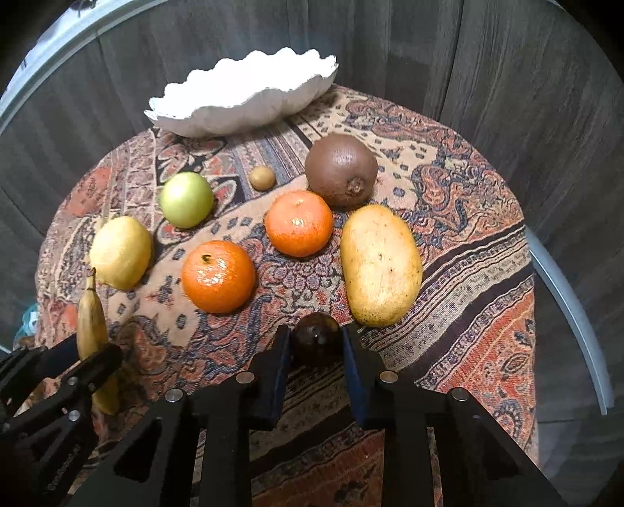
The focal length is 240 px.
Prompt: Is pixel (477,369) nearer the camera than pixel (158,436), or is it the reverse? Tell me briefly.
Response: Pixel (158,436).

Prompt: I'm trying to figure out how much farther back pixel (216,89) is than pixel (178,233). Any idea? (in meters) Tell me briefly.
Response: Just about 0.121m.

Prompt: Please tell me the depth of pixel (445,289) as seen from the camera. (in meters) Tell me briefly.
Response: Somewhere near 0.149m.

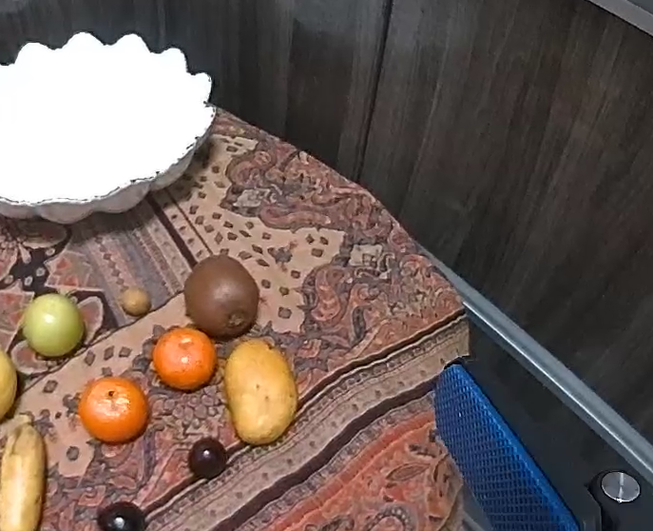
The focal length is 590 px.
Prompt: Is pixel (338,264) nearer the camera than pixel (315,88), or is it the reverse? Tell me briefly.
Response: Pixel (338,264).

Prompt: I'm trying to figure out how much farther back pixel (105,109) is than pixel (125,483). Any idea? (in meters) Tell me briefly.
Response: Just about 0.233m.

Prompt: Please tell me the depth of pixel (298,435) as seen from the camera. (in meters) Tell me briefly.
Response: Somewhere near 0.411m.

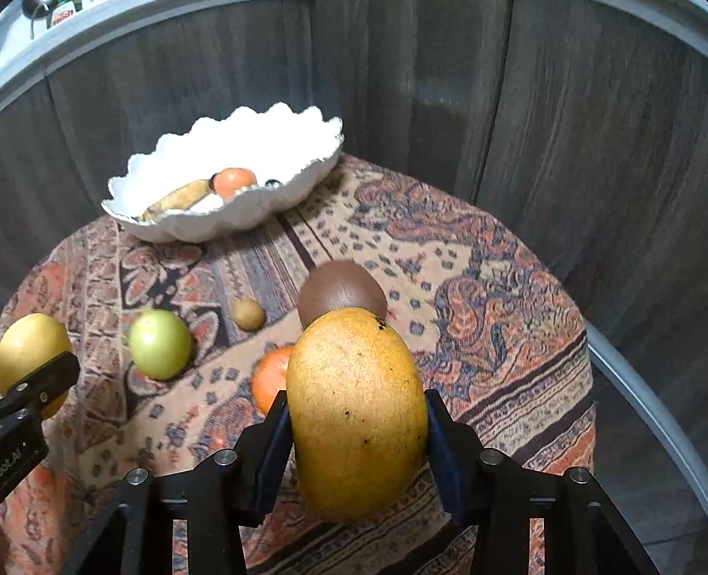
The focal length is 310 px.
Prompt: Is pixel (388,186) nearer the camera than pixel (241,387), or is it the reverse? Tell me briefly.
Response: Pixel (241,387).

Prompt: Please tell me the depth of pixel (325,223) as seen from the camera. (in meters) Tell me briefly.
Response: Somewhere near 0.300m.

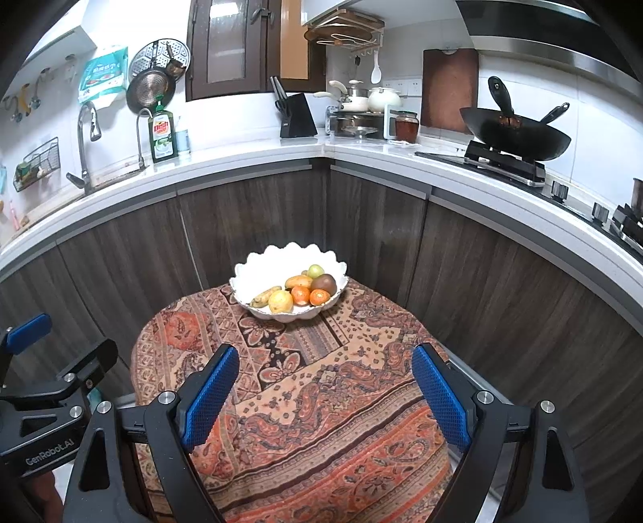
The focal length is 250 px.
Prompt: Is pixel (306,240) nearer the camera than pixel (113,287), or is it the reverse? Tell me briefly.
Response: Pixel (113,287).

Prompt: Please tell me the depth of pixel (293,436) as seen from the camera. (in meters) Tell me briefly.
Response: Somewhere near 0.334m.

